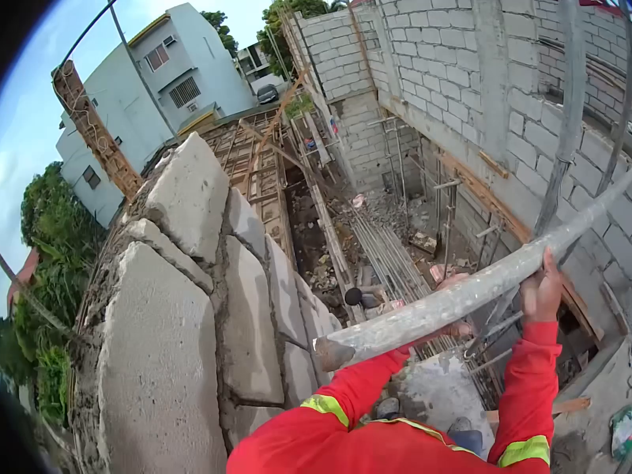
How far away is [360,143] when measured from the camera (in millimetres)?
5443

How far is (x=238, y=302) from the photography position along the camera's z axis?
48.3 cm

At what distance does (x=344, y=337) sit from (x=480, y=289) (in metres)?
0.19

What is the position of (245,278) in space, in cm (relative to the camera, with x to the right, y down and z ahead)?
(-17.3, 9.8, 56.7)

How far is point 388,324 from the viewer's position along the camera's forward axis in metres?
0.27

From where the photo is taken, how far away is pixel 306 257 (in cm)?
656.3

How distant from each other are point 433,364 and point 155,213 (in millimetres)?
1368

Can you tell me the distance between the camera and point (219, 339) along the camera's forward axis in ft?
1.21

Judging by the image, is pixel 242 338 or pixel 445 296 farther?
pixel 242 338

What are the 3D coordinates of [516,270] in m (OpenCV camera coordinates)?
(0.294, 0.048, 0.265)

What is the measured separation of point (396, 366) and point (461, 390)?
1.06 meters

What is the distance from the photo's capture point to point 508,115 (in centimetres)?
135.9

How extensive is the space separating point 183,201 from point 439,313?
47.9 cm

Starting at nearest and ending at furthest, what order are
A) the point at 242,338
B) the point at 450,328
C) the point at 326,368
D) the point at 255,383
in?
the point at 326,368
the point at 450,328
the point at 255,383
the point at 242,338

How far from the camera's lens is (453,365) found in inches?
40.70

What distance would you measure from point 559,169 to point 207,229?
80.2 centimetres

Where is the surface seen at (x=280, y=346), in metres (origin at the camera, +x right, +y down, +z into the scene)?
(-0.095, 0.279, 0.573)

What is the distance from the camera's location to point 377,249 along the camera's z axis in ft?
18.57

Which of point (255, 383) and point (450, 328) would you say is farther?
point (255, 383)

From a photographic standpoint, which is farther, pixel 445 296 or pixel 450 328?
pixel 450 328

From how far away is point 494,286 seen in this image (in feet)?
0.86

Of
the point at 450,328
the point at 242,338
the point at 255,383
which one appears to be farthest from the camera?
the point at 242,338

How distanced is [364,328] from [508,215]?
8.452 feet
